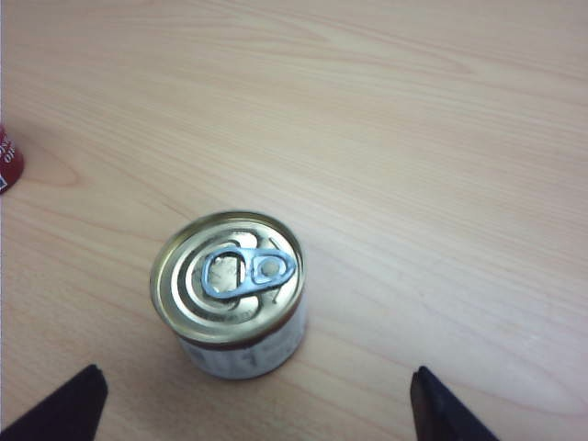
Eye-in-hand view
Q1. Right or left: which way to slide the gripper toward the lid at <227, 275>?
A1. left

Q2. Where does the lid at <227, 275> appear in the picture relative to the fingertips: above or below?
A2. Above.

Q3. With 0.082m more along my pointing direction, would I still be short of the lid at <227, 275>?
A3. No.

